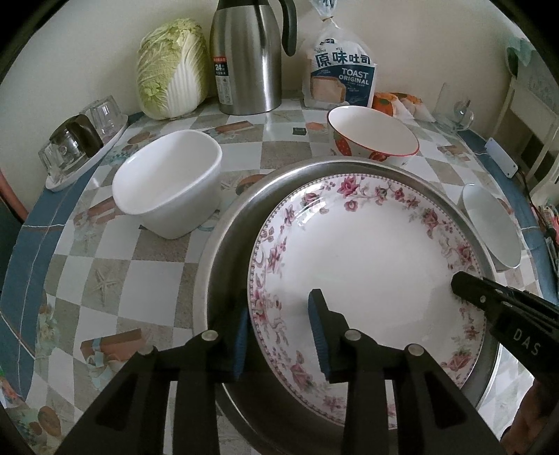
The nearer to the camera, of the floral plate at <367, 263> and the checked tablecloth at <105, 280>, is the floral plate.
Along the camera's viewing axis, the steel tray at <231, 224> is 13 centimeters out.
In the comparison between the spot at <251, 418> and the spot at <196, 127>, the closer to the camera is the spot at <251, 418>.
